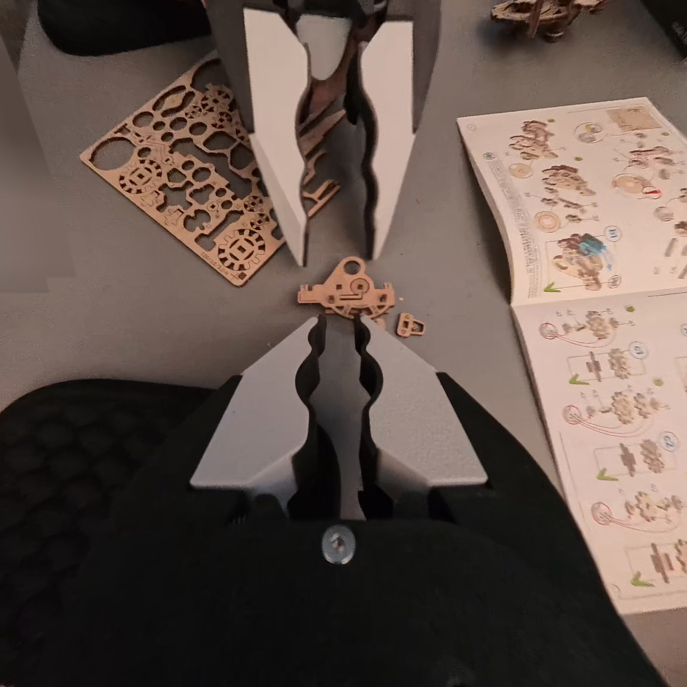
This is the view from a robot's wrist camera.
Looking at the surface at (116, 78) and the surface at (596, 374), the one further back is the surface at (116, 78).
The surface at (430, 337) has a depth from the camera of 17.0 centimeters.
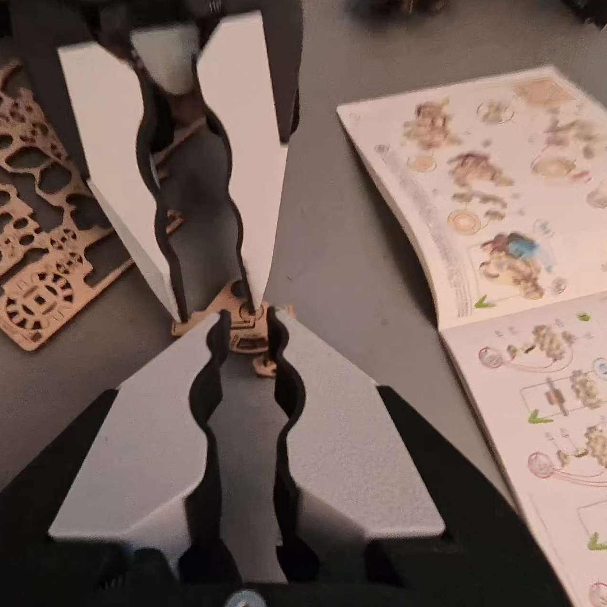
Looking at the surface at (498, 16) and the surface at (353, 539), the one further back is the surface at (498, 16).
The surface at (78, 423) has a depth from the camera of 7.7 centimeters.
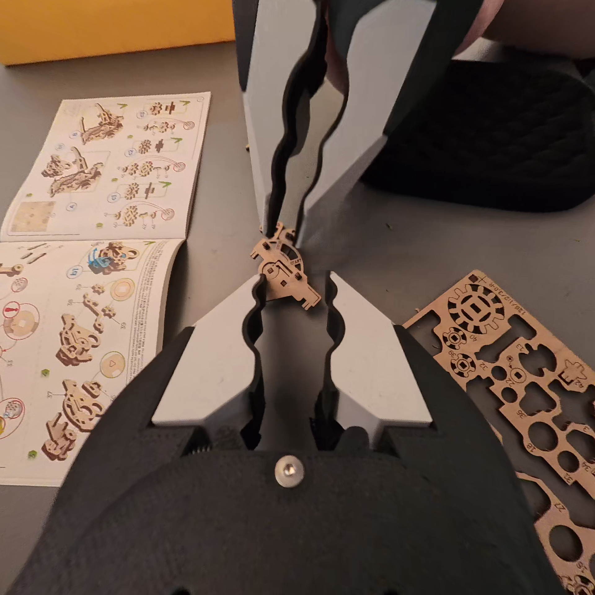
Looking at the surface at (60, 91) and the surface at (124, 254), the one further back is the surface at (60, 91).
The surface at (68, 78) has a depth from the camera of 24.7 centimeters.
